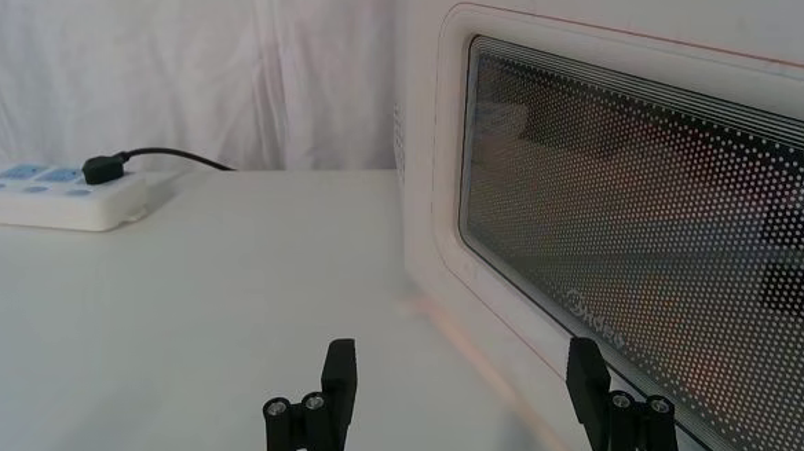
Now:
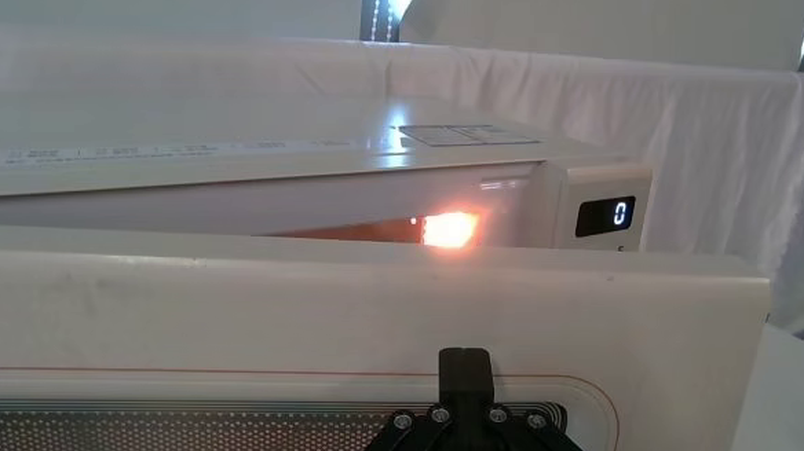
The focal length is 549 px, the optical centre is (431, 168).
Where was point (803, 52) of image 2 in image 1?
out of view
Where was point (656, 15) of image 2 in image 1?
out of view
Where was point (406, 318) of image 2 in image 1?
out of view
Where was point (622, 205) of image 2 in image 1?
out of view
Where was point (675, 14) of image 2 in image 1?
out of view
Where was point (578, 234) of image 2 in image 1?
out of view
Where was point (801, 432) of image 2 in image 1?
out of view
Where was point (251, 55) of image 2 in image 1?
out of view
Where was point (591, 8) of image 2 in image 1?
out of view
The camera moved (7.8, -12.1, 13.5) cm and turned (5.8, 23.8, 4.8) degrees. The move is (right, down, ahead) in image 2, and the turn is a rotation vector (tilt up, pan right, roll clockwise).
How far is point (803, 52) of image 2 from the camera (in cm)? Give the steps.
Match in image 1: out of view, so can't triangulate
Estimated depth ≈ 161.0 cm
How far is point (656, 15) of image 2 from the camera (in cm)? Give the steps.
Match in image 1: out of view, so can't triangulate
Estimated depth ≈ 119.8 cm
